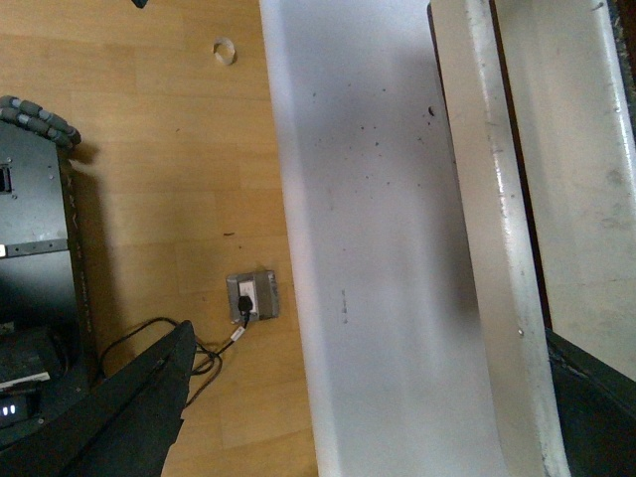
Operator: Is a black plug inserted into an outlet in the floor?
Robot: Yes, it is.
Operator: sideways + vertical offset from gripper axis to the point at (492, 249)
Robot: 1.3in right, then 0.9in up
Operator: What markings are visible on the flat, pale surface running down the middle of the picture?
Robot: Small dark specks and scuffs
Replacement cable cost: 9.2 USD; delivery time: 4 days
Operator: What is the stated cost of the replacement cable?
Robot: 9.2 USD
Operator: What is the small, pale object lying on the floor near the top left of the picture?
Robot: A ring-shaped object
